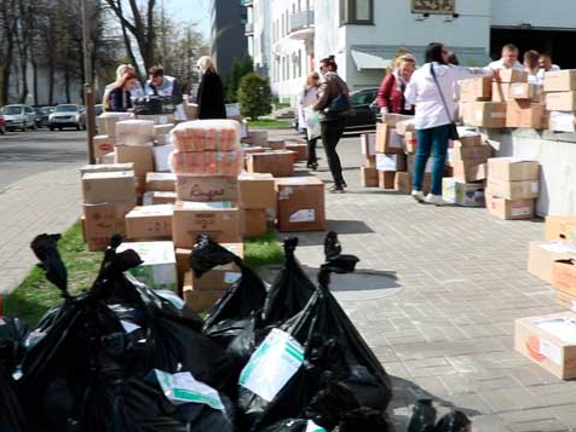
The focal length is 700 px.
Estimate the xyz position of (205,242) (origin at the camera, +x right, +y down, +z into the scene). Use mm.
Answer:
(-416, 134, 3519)

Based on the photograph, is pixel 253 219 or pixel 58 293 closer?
pixel 58 293

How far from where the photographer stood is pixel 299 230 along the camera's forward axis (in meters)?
7.80

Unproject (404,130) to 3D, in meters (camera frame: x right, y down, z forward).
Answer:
(1.73, -1.27, 10.25)

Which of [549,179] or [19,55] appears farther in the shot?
[19,55]

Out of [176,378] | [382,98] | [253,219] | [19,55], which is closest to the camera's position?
[176,378]

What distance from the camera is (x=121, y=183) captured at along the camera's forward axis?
7058 millimetres

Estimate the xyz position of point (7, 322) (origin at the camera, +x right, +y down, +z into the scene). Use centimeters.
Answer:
(-130, 49, 328)

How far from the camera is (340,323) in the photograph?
10.5ft

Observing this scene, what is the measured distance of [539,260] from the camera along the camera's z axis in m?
5.56

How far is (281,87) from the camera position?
49677 mm

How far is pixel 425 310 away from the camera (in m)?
4.97

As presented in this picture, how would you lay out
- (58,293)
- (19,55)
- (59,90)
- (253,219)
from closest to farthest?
(58,293) < (253,219) < (19,55) < (59,90)

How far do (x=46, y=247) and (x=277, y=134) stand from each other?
2356 centimetres

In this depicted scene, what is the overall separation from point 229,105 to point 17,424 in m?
11.4

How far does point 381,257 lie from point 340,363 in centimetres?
367

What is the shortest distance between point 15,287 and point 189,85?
37.9 m

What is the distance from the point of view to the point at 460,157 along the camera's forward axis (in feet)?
30.0

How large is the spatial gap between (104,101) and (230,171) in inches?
248

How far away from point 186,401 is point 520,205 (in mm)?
6514

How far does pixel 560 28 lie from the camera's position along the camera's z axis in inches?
1198

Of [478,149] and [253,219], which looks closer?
[253,219]

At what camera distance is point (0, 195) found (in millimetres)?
12329
